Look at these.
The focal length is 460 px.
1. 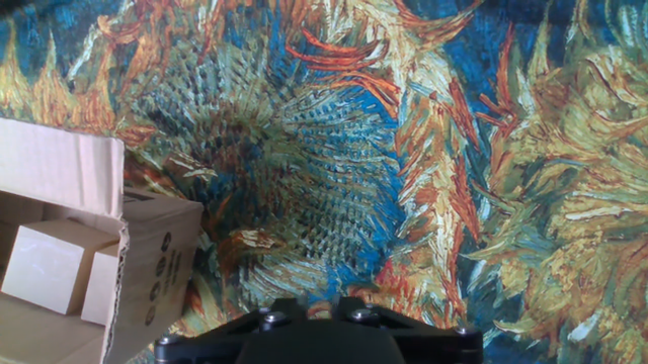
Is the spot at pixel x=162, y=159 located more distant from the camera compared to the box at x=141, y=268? Yep.
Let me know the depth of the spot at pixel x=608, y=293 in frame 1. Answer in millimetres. 406 millimetres.
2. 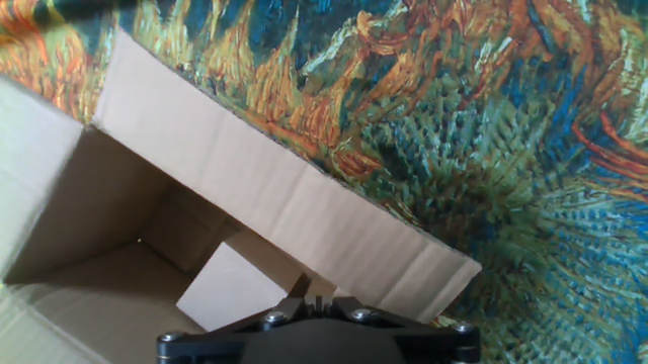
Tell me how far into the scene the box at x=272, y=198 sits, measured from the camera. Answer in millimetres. 218 millimetres.
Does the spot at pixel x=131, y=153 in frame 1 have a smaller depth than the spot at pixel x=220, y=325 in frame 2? Nope.
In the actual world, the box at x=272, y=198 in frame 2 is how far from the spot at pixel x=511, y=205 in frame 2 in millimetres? 217 millimetres.
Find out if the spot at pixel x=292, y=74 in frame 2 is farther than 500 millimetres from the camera Nope.
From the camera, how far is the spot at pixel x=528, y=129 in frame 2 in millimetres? 352 millimetres.
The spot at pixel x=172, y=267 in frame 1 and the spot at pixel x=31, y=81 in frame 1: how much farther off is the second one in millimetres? 74 millimetres.
